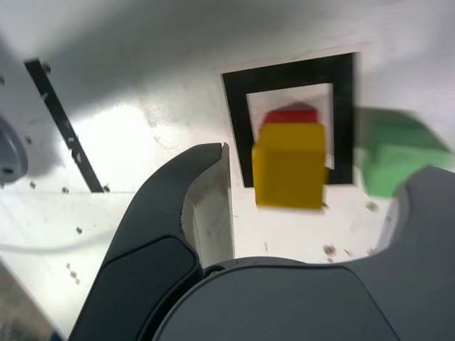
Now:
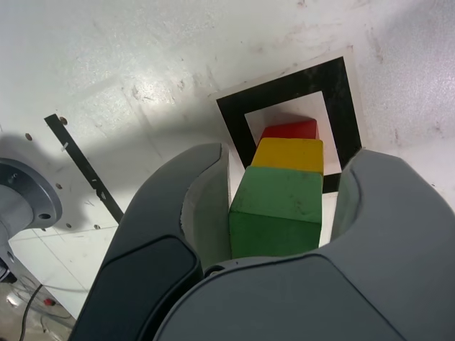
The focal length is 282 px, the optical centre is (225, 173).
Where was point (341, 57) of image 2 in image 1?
[357, 52]
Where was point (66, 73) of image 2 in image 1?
[59, 14]
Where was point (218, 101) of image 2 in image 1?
[223, 75]
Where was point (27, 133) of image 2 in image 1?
[0, 75]
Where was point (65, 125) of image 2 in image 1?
[47, 73]
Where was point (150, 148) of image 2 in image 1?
[141, 114]
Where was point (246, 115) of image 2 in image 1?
[249, 95]
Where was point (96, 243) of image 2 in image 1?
[62, 208]
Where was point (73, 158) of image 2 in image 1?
[51, 111]
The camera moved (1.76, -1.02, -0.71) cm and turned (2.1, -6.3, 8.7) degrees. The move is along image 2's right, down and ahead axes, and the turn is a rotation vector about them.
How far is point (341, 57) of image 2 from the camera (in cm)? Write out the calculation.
In image 1: (357, 52)
Lens distortion: small
Without the rotation = (357, 52) rotated by (-2.1, 6.3, -8.7) degrees = (374, 36)
Shift in x = 374 − 341 = 33 px
Pixels from centre = 374 − 225 = 149 px
Depth = (focal length × move right − pixels from centre × move ahead) / shift = (282 × 1.76 − 149 × (-0.71)) / 33 = (496.32 − (-105.79)) / 33 = 602.11 / 33 = 18.2 cm
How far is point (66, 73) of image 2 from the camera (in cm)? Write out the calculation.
In image 1: (59, 14)
Lens distortion: small
Without the rotation = (59, 14) rotated by (-2.1, 6.3, -8.7) degrees = (81, 59)
Shift in x = 81 − 66 = 15 px
Pixels from centre = 81 − 225 = -144 px
Depth = (focal length × move right − pixels from centre × move ahead) / shift = (282 × 1.76 − (-144) × (-0.71)) / 15 = (496.32 − 102.24) / 15 = 394.08 / 15 = 26.3 cm
